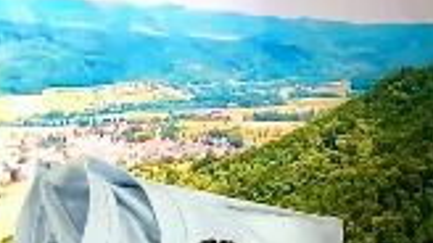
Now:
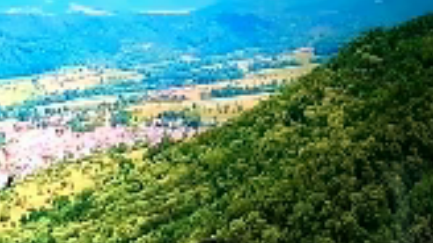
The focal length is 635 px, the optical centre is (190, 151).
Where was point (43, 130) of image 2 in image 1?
[100, 138]
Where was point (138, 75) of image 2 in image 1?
[188, 94]
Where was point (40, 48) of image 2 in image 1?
[102, 62]
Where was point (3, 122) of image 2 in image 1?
[65, 128]
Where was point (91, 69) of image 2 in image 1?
[146, 85]
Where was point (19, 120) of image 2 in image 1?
[79, 126]
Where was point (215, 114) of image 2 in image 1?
[255, 136]
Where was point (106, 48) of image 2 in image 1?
[161, 67]
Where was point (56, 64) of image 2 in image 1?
[115, 78]
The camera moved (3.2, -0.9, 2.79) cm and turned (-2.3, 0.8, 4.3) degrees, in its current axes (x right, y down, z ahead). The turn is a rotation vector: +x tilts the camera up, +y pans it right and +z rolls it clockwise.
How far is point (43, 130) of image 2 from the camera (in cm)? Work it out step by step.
In image 1: (100, 138)
Lens distortion: small
With the camera's turn undone = (100, 138) rotated by (2.3, -0.8, -4.3) degrees = (89, 120)
Parallax in x = 89 - 43 = 46 px
Pixels from centre = 89 - 190 = -101 px
Depth = (focal length * move right - pixels from centre * move ahead) / parallax = (635 * 3.2 - (-101) * 2.79) / 46 = (2032 - (-281.79)) / 46 = 2313.79 / 46 = 50.3 cm
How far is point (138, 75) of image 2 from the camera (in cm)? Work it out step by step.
In image 1: (188, 94)
Lens distortion: small
With the camera's turn undone = (188, 94) rotated by (2.3, -0.8, -4.3) degrees = (174, 69)
Parallax in x = 174 - 138 = 36 px
Pixels from centre = 174 - 190 = -16 px
Depth = (focal length * move right - pixels from centre * move ahead) / parallax = (635 * 3.2 - (-16) * 2.79) / 36 = (2032 - (-44.64)) / 36 = 2076.64 / 36 = 57.7 cm
